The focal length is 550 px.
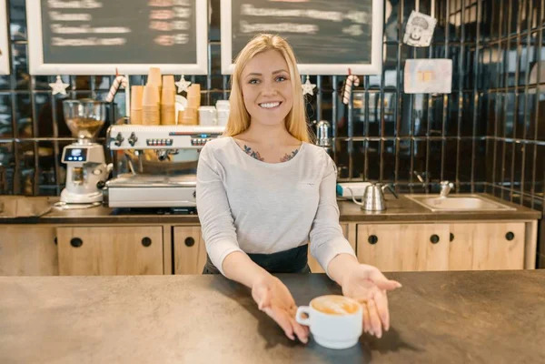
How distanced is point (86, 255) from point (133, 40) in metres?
1.22

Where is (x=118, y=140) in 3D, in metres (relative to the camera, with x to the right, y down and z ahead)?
(-0.74, -0.20, 2.63)

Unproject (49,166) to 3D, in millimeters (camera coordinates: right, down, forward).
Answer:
(-1285, -86, 3166)

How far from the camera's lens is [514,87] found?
2881 millimetres

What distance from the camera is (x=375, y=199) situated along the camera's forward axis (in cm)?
273

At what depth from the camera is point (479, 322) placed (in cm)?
105

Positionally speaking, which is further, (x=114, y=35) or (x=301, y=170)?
(x=114, y=35)

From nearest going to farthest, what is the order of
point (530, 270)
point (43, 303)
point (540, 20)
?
point (43, 303)
point (530, 270)
point (540, 20)

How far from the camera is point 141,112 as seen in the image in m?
2.79

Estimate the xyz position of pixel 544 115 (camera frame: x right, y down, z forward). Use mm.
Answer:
(1285, -315, 2596)

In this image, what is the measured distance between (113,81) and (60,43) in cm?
34

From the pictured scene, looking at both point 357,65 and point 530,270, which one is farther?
point 357,65

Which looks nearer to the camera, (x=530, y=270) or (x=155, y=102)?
(x=530, y=270)

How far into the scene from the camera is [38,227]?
260 centimetres

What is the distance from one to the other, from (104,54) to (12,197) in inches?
38.1

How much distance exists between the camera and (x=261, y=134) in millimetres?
1613

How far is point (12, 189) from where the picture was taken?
3.16m

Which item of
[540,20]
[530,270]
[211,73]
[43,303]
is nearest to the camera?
[43,303]

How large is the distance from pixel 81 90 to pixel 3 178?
680 mm

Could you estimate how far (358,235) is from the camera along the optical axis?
2658 mm

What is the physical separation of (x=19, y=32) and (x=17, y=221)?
3.75 ft

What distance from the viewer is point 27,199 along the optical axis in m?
3.07

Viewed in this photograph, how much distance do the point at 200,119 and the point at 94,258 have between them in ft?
2.81
